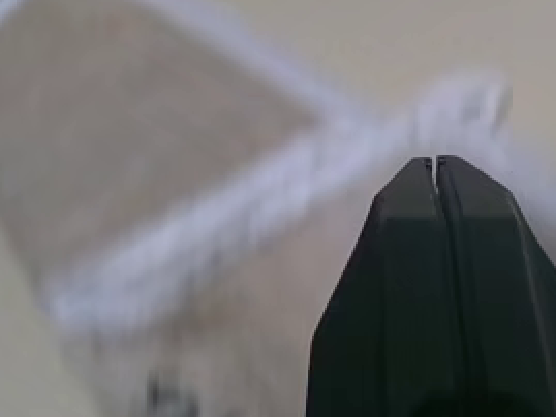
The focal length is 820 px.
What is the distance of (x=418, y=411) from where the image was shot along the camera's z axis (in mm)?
78

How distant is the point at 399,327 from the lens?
8.6 cm

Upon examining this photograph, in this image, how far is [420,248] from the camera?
0.096m

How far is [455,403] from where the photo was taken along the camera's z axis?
79mm

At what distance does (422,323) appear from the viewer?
0.282ft
